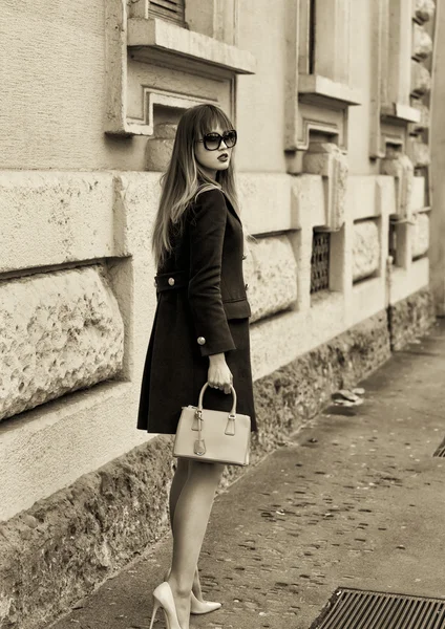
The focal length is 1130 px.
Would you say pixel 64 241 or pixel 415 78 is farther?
pixel 415 78

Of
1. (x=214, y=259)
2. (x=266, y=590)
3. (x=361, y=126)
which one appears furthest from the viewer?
(x=361, y=126)

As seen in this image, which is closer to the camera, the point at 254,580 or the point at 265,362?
the point at 254,580

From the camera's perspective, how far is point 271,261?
22.1 feet

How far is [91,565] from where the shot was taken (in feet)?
13.8

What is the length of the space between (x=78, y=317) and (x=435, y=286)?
8.83 m

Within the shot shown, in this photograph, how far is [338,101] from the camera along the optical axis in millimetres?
8195

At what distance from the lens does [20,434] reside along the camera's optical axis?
384 centimetres

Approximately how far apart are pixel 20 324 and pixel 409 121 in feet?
25.0

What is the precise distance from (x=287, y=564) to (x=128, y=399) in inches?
37.0

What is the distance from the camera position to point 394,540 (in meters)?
4.91

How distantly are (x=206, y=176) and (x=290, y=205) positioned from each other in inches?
136

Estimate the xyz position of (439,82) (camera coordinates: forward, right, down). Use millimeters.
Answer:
(12570, 2415, -2590)

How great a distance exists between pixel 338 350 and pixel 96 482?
4.09m

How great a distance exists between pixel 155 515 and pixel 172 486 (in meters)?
0.85

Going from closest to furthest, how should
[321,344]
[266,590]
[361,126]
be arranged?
[266,590], [321,344], [361,126]

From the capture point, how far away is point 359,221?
370 inches

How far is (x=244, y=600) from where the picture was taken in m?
4.16

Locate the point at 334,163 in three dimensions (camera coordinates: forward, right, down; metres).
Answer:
(7.88, 0.78, -1.06)

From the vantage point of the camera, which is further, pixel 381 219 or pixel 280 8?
pixel 381 219

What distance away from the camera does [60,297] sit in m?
4.14

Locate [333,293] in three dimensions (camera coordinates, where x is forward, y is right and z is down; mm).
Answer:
(8508, 835, -162)

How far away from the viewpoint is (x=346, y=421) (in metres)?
7.37
